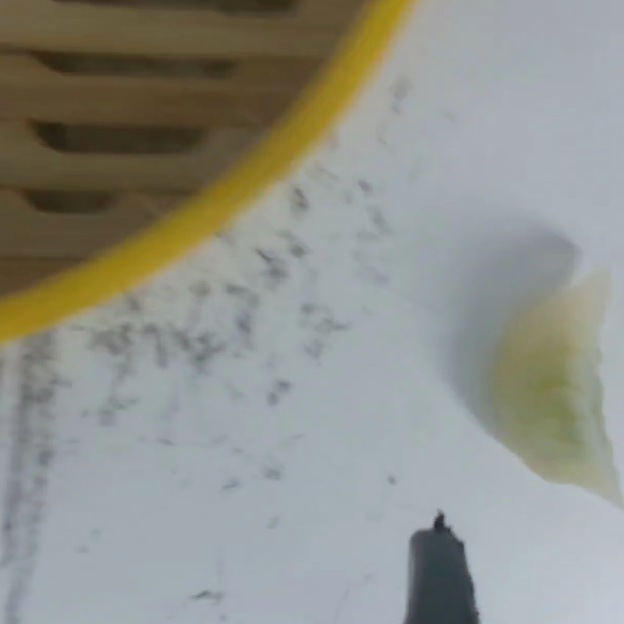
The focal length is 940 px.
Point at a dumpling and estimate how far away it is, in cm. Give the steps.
Pixel: (548, 356)
Endpoints: (492, 397), (603, 390)
Size in the image = sqrt((603 - 492)**2 + (397 - 390)**2) = 111 px
Real size ~ 2.5 cm
Depth = focal length * real size / size in the image = 940 * 2.5 / 111 = 21.2 cm
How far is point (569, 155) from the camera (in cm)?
22.9
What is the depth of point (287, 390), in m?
0.226
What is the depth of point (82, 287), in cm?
15.6
